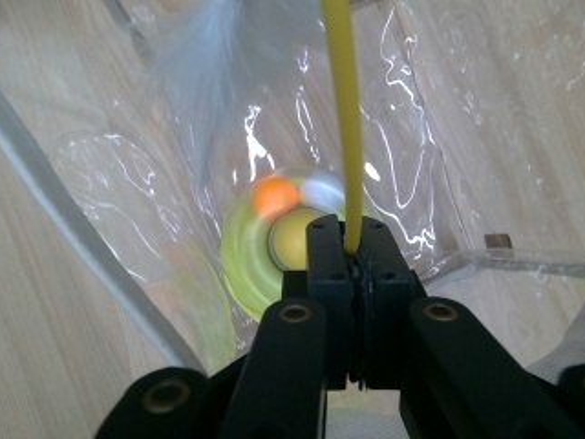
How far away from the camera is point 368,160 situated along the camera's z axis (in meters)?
0.31

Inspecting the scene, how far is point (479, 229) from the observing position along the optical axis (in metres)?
0.31

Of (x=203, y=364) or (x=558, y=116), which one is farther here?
(x=558, y=116)

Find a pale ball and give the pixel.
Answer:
[322,191]

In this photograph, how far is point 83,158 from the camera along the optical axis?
0.30 meters

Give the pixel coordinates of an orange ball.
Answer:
(276,196)

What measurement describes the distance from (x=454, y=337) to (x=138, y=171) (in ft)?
0.93

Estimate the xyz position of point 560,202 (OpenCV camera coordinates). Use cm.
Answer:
(22.3, -1.5, 31.9)

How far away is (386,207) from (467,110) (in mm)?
105

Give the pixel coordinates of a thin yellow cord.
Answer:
[344, 117]

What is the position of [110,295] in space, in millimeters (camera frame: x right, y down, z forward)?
(-133, 56, 298)

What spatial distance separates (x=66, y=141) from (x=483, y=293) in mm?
343

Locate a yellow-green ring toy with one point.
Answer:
[245, 255]

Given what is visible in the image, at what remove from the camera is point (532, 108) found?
0.32 m

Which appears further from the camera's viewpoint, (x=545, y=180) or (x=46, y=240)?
(x=545, y=180)

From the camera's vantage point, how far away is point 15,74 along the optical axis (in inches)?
11.93

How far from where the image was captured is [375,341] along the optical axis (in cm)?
8.1

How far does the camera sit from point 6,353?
29.3cm

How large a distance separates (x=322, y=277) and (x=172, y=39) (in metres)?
0.29

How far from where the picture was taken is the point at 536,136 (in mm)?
320

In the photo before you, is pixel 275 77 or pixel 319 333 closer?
pixel 319 333
